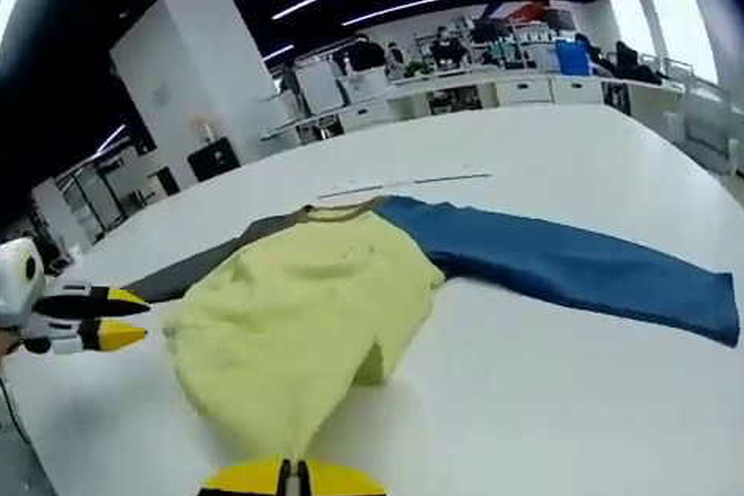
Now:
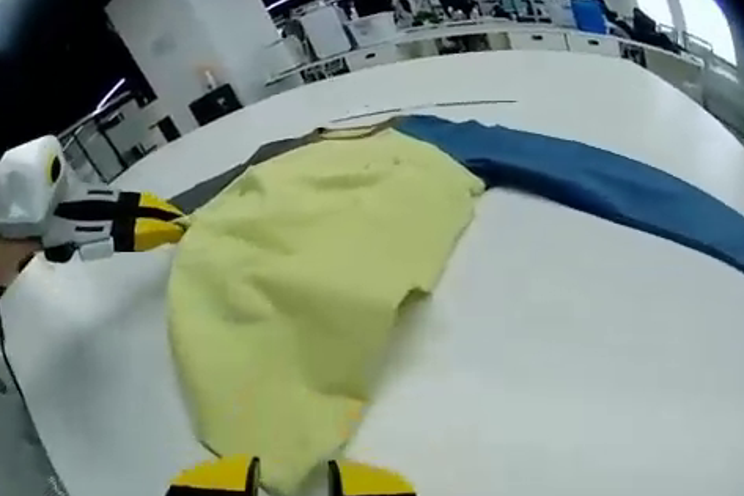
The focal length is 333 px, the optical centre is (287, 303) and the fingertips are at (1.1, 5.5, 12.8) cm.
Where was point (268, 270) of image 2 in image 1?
[253, 363]
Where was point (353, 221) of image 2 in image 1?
[328, 314]
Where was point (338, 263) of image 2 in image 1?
[311, 357]
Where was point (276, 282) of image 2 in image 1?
[259, 378]
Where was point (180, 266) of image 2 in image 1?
[181, 342]
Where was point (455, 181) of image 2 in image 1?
[419, 273]
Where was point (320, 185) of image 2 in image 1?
[302, 273]
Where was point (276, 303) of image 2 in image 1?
[257, 393]
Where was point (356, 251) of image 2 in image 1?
[326, 344]
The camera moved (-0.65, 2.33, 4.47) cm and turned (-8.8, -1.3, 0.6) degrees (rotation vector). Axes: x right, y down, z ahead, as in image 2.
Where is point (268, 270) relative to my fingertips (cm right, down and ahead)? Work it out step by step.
In image 1: (253, 363)
Lens distortion: small
Without the rotation = (253, 363) rotated by (8.8, 1.3, -0.6) degrees = (261, 311)
Parallax in y = 311 - 270 = 41 px
Pixels from centre = 311 - 303 = 8 px
Depth = (focal length · move down - pixels from centre · move ahead) / parallax = (333 · 2.33 - 8 · 4.47) / 41 = (775.89 - 35.76) / 41 = 740.13 / 41 = 18.1 cm
Right of the camera = (x - centre x) · depth / focal length = (268 - 287) · 18.1 / 333 = -1.0 cm
Down from the camera = (y - centre y) · depth / focal length = (270 - 303) · 18.1 / 333 = -1.8 cm
From the fingertips = (right, down, depth) - fingertips = (-1.0, -1.8, 18.1) - (1.1, 5.5, 12.8) = (-2.1, -7.3, 5.3) cm
Would the fingertips close on that exact spot? no
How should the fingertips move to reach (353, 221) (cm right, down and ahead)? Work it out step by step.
In image 1: (328, 314)
Lens distortion: small
Without the rotation = (328, 314) rotated by (8.8, 1.3, -0.6) degrees = (336, 262)
Parallax in y = 262 - 221 = 41 px
Pixels from centre = 262 - 303 = -41 px
Depth = (focal length · move down - pixels from centre · move ahead) / parallax = (333 · 2.33 - (-41) · 4.47) / 41 = (775.89 - (-183.27)) / 41 = 959.16 / 41 = 23.4 cm
Right of the camera ≈ 4.8 cm
Down from the camera ≈ -6.0 cm
From the fingertips = (right, down, depth) - fingertips = (4.8, -6.0, 23.4) - (1.1, 5.5, 12.8) = (3.7, -11.5, 10.6) cm
Would the fingertips close on that exact spot? no
